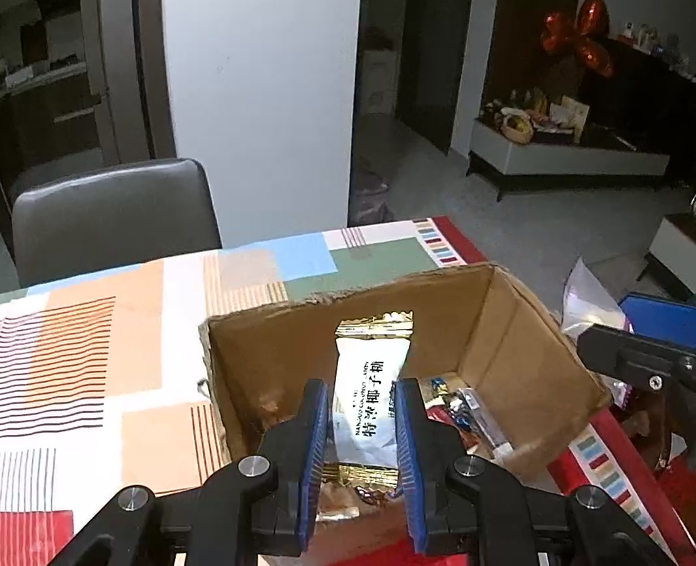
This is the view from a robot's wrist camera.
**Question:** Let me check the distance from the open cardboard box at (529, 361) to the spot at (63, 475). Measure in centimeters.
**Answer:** Estimated: 44.0 cm.

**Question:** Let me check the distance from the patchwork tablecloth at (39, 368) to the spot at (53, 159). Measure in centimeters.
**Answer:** Estimated: 316.8 cm.

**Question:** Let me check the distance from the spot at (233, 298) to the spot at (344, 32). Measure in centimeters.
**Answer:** Estimated: 99.8 cm.

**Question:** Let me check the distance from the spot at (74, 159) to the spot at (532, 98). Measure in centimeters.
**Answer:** Estimated: 332.5 cm.

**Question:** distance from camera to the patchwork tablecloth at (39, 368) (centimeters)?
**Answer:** Looks like 37.6 cm.

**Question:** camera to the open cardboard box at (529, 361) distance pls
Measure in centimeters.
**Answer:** Estimated at 29.2 cm.

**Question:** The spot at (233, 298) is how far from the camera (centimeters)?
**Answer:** It's about 48.7 cm away.

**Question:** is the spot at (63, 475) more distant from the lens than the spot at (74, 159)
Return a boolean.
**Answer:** False

